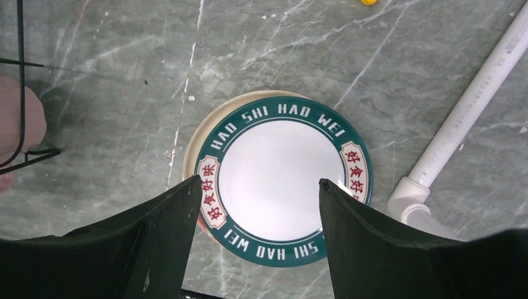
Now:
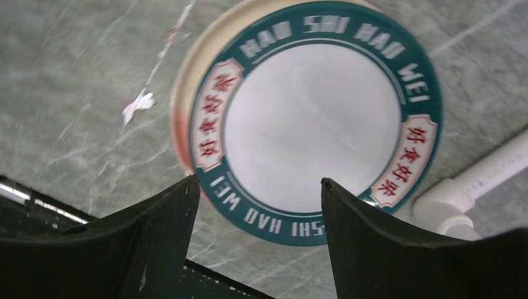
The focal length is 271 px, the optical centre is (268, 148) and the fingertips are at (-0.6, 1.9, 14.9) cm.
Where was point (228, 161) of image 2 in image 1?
[231, 218]
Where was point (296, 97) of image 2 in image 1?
[260, 161]
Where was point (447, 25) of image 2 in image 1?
[343, 77]
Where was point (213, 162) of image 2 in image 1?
[221, 221]
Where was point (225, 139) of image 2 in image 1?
[224, 204]
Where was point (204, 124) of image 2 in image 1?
[206, 199]
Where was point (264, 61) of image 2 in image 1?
[229, 148]
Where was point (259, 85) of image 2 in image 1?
[232, 162]
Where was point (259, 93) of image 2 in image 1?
[234, 167]
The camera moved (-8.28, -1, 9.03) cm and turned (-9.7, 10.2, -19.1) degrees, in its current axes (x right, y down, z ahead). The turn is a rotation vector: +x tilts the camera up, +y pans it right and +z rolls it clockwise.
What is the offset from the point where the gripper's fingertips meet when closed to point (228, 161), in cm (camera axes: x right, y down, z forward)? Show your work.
Same point in image 1: (231, 218)
Lens distortion: small
Without the rotation = (231, 218) rotated by (9.7, -10.2, 19.1) degrees = (168, 149)
Disparity in x = 168 - 228 = -60 px
Pixels from centre = 168 - 268 = -100 px
Depth = (focal length * move right - pixels from centre * move ahead) / disparity = (271 * (-8.28) - (-100) * 9.03) / (-60) = (-2243.88 - (-903)) / (-60) = -1340.88 / (-60) = 22.3 cm
Right of the camera = (x - centre x) * depth / focal length = (228 - 268) * 22.3 / 271 = -3.3 cm
Down from the camera = (y - centre y) * depth / focal length = (161 - 148) * 22.3 / 271 = 1.1 cm
From the fingertips = (right, down, depth) - fingertips = (-3.3, 1.1, 22.3) - (-0.6, 1.9, 14.9) = (-2.7, -0.8, 7.4) cm
If I closed now, would that point be between the fingertips? no
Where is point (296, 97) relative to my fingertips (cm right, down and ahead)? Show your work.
Same point in image 1: (260, 161)
Lens distortion: small
Without the rotation = (260, 161) rotated by (9.7, -10.2, 19.1) degrees = (215, 104)
Disparity in x = 215 - 296 = -81 px
Pixels from centre = 215 - 268 = -53 px
Depth = (focal length * move right - pixels from centre * move ahead) / disparity = (271 * (-8.28) - (-53) * 9.03) / (-81) = (-2243.88 - (-478.59)) / (-81) = -1765.29 / (-81) = 21.8 cm
Right of the camera = (x - centre x) * depth / focal length = (296 - 268) * 21.8 / 271 = 2.3 cm
Down from the camera = (y - centre y) * depth / focal length = (97 - 148) * 21.8 / 271 = -4.1 cm
From the fingertips = (right, down, depth) - fingertips = (2.3, -4.1, 21.8) - (-0.6, 1.9, 14.9) = (2.9, -6.0, 6.9) cm
If I closed now, would that point be between the fingertips? no
